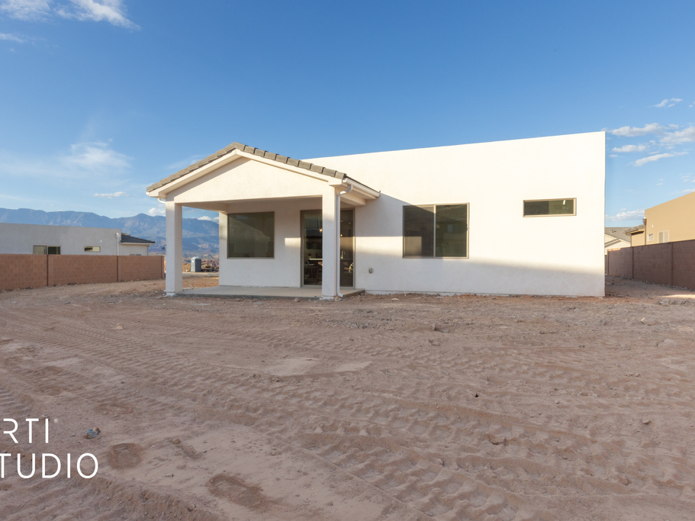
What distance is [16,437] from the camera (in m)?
2.81

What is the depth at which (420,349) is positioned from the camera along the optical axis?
16.5ft

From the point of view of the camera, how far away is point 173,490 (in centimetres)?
218

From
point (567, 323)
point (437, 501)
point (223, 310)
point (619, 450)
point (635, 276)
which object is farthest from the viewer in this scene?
point (635, 276)

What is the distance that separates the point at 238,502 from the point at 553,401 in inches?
99.6

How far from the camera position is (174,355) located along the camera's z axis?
487 cm

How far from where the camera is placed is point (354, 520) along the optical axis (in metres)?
1.95

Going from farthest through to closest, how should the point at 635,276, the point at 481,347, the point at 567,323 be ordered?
the point at 635,276 > the point at 567,323 > the point at 481,347

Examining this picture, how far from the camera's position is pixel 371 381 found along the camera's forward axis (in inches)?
151

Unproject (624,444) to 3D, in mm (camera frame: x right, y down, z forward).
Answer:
(1749, 1162, 2660)

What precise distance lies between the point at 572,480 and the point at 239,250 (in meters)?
12.4

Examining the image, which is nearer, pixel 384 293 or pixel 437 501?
pixel 437 501

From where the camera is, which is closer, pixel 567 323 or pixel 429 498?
pixel 429 498

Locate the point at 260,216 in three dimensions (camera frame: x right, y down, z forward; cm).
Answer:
(-280, -142, 1325)

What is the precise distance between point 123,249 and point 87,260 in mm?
17425

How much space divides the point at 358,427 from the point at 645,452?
1766 mm

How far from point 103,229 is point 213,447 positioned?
3494 centimetres

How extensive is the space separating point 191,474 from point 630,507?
2291 millimetres

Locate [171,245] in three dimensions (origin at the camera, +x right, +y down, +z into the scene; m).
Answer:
(-4.95, -0.43, 11.51)

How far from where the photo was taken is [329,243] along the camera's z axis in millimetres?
10258

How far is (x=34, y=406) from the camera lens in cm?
333

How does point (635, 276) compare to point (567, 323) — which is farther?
point (635, 276)

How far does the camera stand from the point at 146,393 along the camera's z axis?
3597 mm
